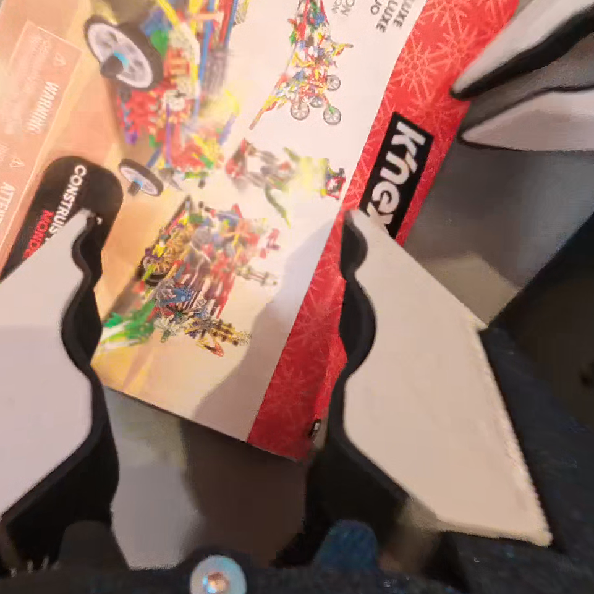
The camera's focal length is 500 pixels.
- Estimate the real-world distance between the spot at (x=67, y=408) and the glossy instruction booklet at (x=212, y=71). Give it in cm. Return JSON.
- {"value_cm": 12.0}
- Estimate the real-world distance between the spot at (x=541, y=105) and the spot at (x=382, y=96). Give it in cm. Return JSON.
- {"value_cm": 4.9}
- Estimate the real-world distance between the spot at (x=149, y=78) and the spot at (x=233, y=345). Give it in cm. Return JSON.
- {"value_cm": 8.9}
- Estimate the real-world distance between the spot at (x=468, y=382) and the spot at (x=113, y=136). Give it in cm. Return JSON.
- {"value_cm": 12.1}
